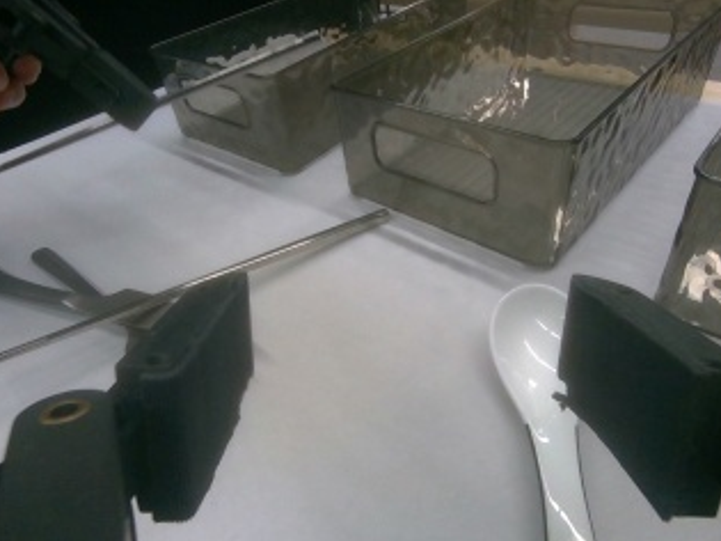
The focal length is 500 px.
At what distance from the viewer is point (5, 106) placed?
270 mm

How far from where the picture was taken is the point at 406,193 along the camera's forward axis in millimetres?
306

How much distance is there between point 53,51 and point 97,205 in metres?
0.154

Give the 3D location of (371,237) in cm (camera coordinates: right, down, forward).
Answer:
(0.7, -2.1, 31.0)

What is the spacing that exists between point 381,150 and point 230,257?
11.5cm

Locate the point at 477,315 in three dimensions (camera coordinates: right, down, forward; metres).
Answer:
(0.059, 0.023, 0.252)

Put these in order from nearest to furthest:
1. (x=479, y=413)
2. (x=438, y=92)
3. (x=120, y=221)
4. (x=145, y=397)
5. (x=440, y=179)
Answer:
(x=145, y=397) < (x=479, y=413) < (x=440, y=179) < (x=120, y=221) < (x=438, y=92)

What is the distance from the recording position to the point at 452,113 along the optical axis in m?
0.408

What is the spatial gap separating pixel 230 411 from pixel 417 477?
12.8 centimetres

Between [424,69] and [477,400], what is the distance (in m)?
0.250

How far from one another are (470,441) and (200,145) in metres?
0.345

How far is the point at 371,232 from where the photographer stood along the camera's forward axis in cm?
31.3

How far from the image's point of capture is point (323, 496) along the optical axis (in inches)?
7.53

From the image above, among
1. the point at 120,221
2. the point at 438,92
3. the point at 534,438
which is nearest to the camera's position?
the point at 534,438

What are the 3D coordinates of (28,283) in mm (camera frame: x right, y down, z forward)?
(-204, 8, 305)

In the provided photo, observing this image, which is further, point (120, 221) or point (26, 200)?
point (26, 200)

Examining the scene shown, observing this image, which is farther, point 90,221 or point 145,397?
point 90,221

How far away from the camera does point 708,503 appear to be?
7.2cm

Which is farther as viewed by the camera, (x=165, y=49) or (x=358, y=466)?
(x=165, y=49)

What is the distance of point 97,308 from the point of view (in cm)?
27.8

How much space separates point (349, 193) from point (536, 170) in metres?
0.149

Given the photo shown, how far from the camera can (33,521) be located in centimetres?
4.7

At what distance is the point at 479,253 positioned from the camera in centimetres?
28.6
